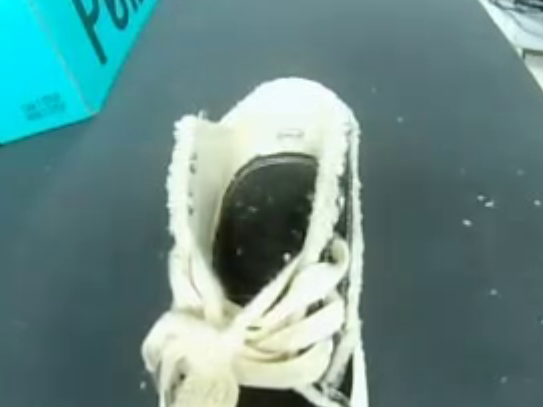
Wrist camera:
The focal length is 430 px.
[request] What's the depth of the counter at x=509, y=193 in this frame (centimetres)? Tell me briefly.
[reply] About 25.7 centimetres.
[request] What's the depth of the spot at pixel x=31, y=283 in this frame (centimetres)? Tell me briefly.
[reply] About 26.9 centimetres.
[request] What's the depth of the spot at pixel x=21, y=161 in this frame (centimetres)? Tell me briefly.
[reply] About 36.1 centimetres.
